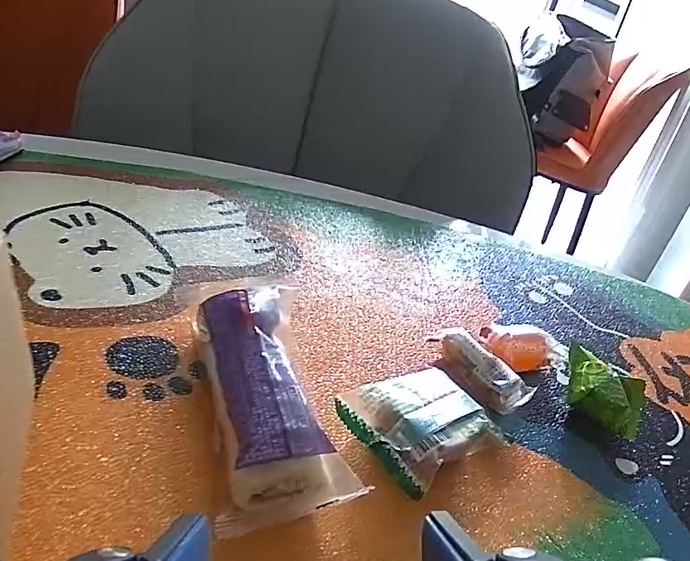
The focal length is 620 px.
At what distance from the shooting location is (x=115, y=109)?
22.82 inches

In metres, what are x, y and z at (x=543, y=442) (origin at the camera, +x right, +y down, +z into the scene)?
(0.112, 0.088, 0.324)

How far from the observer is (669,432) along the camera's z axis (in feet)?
1.195

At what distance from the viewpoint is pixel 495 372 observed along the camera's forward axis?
1.091 feet

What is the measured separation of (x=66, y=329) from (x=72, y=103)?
54.6 cm

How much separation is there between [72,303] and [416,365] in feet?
0.644

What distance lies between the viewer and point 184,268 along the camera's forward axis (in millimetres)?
367

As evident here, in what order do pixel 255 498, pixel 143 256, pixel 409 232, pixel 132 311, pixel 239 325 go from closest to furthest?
pixel 255 498 < pixel 239 325 < pixel 132 311 < pixel 143 256 < pixel 409 232

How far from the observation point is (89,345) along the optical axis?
29.4cm

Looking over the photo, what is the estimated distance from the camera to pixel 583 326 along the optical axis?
17.30 inches

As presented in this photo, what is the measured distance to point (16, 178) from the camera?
0.408 m

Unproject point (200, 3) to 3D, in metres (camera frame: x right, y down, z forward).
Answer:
(-0.148, -0.299, 0.598)

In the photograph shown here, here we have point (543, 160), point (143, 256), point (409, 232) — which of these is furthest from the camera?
point (543, 160)

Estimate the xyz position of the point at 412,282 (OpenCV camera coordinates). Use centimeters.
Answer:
(4.5, 0.1, 41.9)

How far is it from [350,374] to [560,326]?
0.185 m

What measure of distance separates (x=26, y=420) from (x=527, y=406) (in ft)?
0.879

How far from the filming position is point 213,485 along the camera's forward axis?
0.811 ft

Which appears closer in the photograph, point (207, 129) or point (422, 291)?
point (422, 291)

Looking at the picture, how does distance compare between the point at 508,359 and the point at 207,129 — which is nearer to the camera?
the point at 508,359

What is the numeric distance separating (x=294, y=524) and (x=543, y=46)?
187.3cm

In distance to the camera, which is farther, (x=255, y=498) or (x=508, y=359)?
(x=508, y=359)

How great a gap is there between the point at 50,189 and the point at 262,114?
300 mm

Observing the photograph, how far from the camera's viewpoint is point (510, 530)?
0.882 feet
